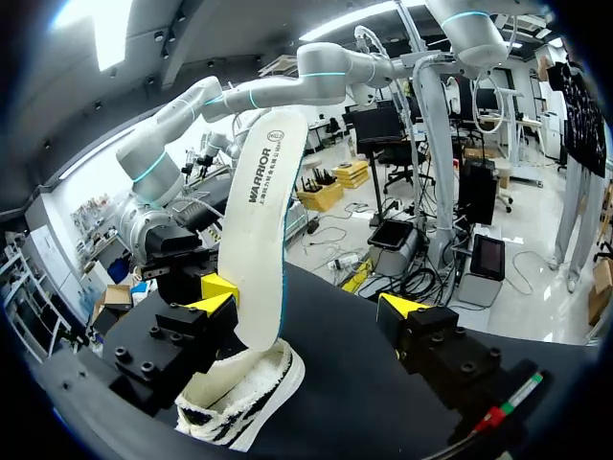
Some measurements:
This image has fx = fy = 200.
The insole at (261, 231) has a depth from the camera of 169 mm.
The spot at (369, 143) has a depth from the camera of 1420 mm.
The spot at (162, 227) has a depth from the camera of 251 mm.
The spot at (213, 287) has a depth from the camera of 177 mm.
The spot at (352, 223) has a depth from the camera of 1975 mm.
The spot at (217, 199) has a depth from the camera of 1259 mm.
